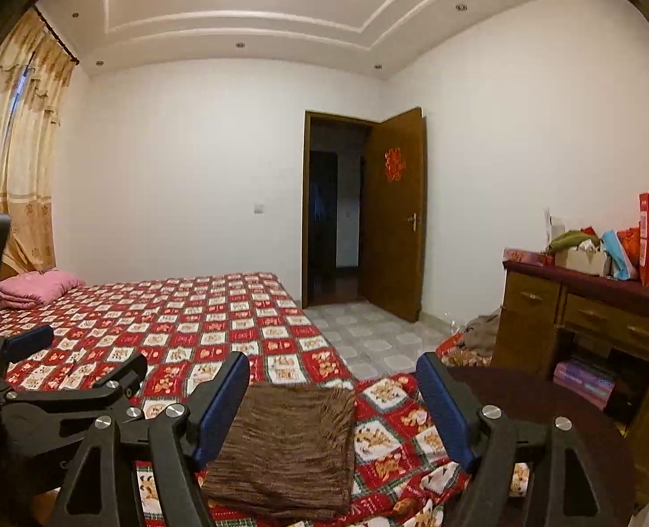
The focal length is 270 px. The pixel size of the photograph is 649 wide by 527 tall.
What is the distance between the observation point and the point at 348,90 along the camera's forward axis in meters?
2.669

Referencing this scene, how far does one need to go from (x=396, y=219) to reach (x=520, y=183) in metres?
1.365

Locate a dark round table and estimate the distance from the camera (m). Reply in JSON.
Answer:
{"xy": [520, 402], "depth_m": 0.374}

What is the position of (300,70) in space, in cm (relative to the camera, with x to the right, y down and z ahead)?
(-27.0, -213.0, 245.1)

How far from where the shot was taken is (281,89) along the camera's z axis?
241.8 centimetres

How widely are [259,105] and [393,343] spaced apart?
2555mm

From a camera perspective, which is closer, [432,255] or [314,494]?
[314,494]

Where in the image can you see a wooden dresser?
[587,327]

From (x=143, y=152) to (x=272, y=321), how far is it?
2297 millimetres

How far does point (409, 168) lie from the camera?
237.9 centimetres

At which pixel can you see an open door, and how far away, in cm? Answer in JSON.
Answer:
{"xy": [394, 211], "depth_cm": 263.3}

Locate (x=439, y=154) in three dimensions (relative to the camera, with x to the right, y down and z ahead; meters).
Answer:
(0.991, -0.963, 2.096)

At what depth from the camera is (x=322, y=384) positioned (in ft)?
1.778

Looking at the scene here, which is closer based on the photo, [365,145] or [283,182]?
[283,182]

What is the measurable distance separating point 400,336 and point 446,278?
62.7cm

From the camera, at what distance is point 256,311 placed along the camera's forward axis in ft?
3.289

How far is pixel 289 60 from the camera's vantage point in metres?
2.373

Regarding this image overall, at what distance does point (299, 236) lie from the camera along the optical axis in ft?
8.978

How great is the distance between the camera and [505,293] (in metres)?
1.019
